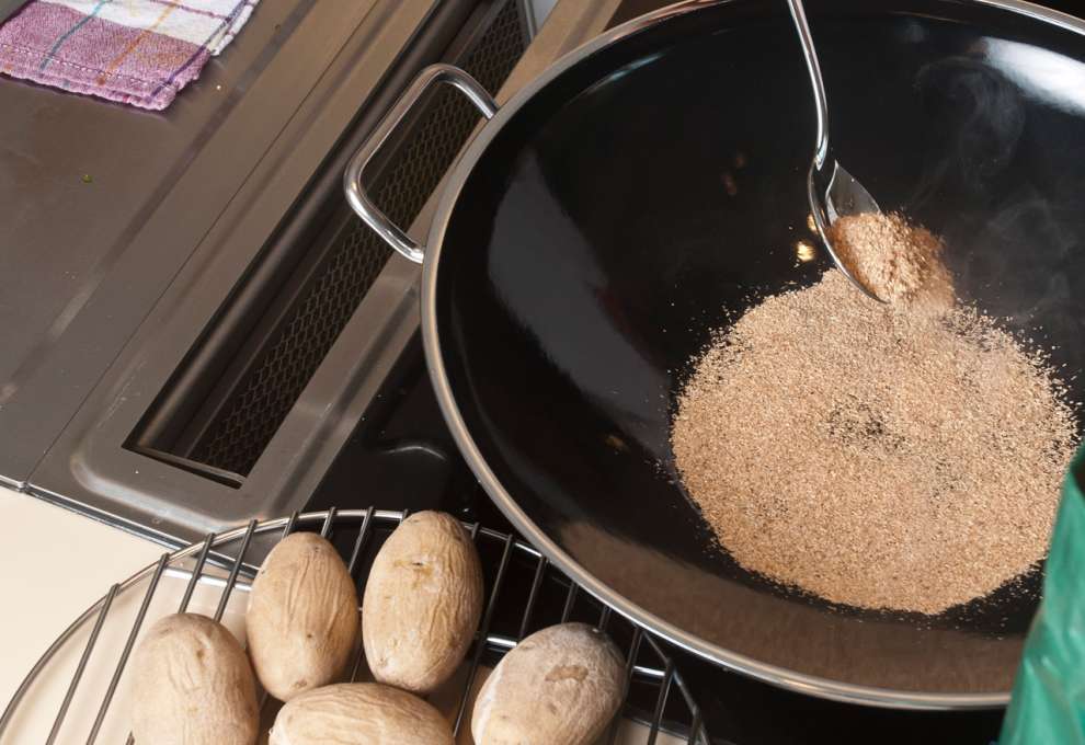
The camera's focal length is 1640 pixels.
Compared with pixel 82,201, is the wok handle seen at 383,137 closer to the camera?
Yes
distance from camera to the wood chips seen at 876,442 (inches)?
28.1 in
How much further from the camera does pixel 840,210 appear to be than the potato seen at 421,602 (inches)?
6.4 in
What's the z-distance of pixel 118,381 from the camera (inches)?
29.4 in
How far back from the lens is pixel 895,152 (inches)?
30.4 in
